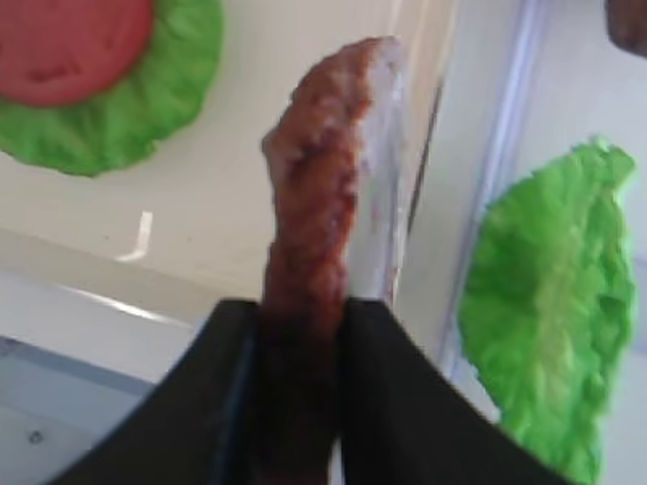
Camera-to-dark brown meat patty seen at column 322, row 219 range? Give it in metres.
0.107 meters.
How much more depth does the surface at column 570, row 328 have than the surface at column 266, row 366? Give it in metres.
0.123 meters.
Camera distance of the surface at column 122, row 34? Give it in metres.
0.283 meters.
